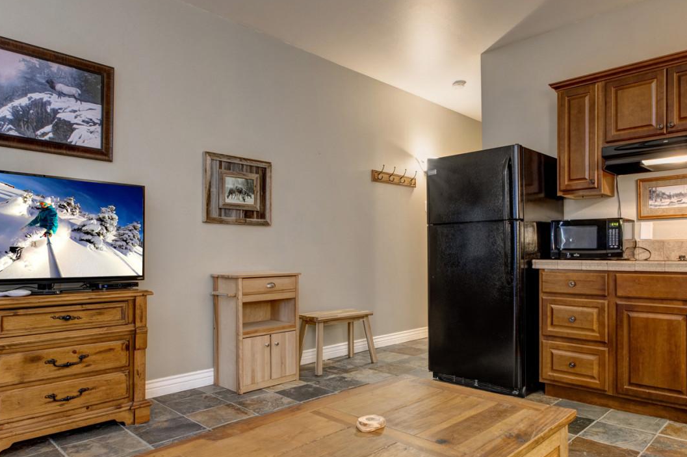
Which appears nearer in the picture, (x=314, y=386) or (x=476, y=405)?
(x=476, y=405)

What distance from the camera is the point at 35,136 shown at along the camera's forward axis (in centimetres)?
316

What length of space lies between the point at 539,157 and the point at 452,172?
0.65 m

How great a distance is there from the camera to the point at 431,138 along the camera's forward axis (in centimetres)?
580

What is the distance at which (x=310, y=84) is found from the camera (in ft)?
15.2

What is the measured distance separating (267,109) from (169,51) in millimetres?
877

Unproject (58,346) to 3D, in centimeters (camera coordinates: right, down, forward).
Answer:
(-151, 64, 274)

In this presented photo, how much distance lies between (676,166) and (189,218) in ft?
11.6

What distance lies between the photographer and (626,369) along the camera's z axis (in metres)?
2.76

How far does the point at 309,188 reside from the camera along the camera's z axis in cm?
460

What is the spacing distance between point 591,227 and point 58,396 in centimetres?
341

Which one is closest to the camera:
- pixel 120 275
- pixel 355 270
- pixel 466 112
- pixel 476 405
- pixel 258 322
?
pixel 476 405

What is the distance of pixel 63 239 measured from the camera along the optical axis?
9.87 feet

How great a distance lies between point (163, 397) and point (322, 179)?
7.61 ft

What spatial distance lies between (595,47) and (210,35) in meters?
3.02

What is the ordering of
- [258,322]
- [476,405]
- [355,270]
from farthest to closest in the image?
[355,270] > [258,322] > [476,405]

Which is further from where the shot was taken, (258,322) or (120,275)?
(258,322)

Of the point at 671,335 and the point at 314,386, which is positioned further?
the point at 314,386

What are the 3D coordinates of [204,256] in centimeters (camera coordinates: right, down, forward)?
(-106, 22, 388)

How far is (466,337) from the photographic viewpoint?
349 cm

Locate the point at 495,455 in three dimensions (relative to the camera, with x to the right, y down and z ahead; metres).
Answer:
(0.43, 0.64, 1.29)

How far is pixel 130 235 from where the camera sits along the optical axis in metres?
3.24

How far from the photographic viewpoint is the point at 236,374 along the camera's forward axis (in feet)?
11.8
